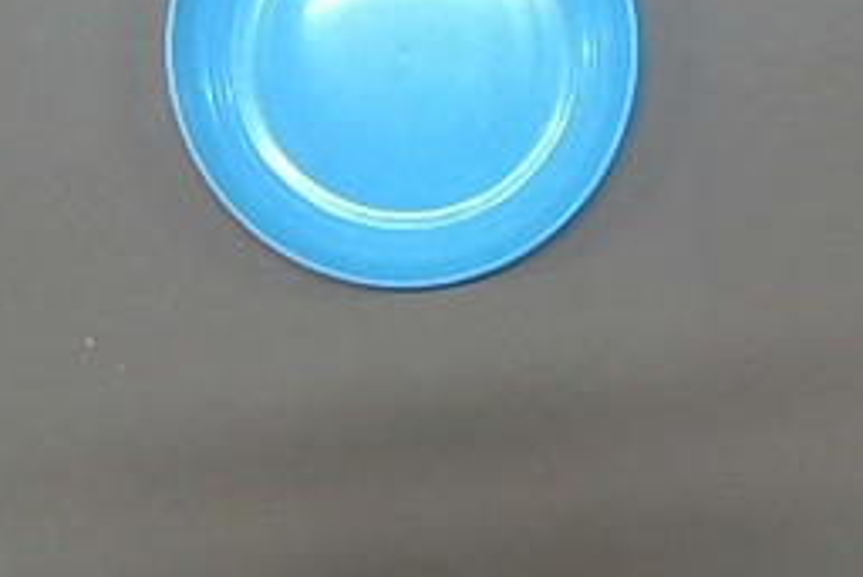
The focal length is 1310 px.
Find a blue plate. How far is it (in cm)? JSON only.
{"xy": [399, 45], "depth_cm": 56.3}
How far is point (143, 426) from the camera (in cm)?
59.0
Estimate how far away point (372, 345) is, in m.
0.585
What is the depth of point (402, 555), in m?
0.596
